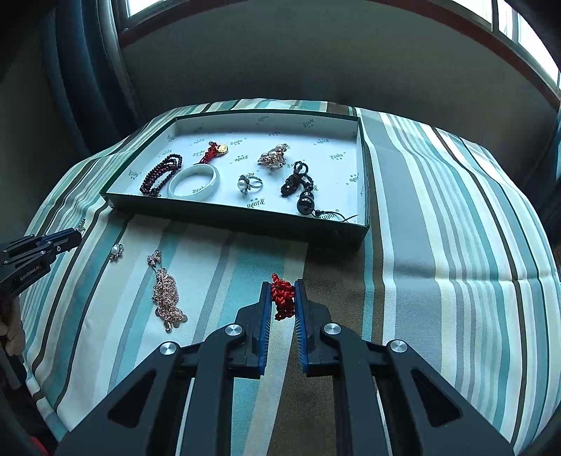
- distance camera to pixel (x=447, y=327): 0.130 m
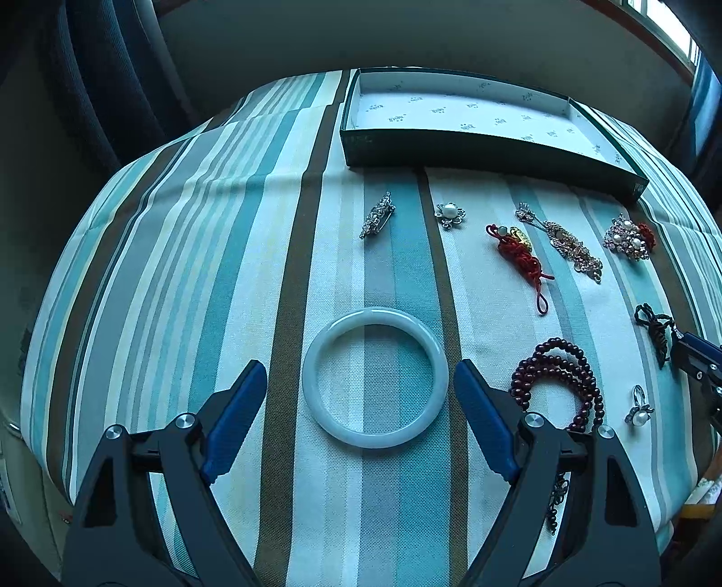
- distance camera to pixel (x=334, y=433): 0.114 m
